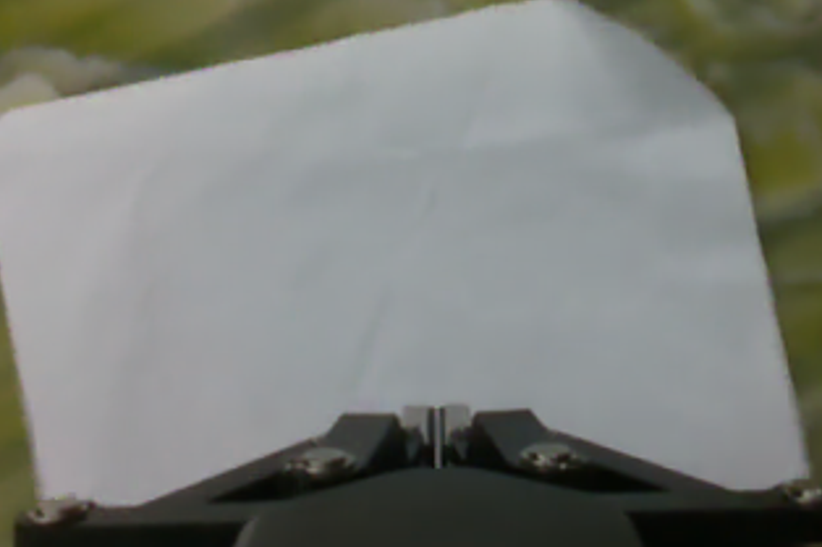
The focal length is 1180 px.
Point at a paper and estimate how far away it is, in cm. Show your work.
Pixel: (414, 215)
Opposite edges: (19, 366), (751, 223)
Size in pixels = √((751 - 19)² + (366 - 223)²) = 746 px
True size ≈ 21.1 cm
Distance from the camera = focal length · true size / size in pixels = 1180 · 21.1 / 746 = 33.4 cm
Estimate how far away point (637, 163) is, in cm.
34.0
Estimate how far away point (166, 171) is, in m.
0.34
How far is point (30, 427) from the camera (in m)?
0.33
